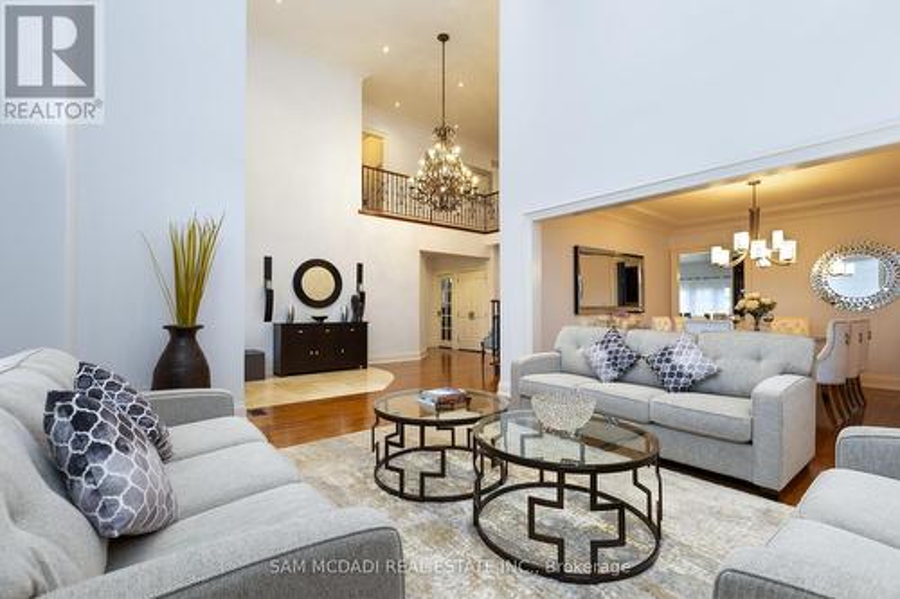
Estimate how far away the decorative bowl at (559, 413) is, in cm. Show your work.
Edges: (531, 409), (595, 409)
Physical size ≈ 31.4 cm
Apparent size = 595 - 531 = 64 px
Focal length ≈ 430 px
Depth = focal length × physical size / apparent size = 430 × 31.4 / 64 = 211.0 cm
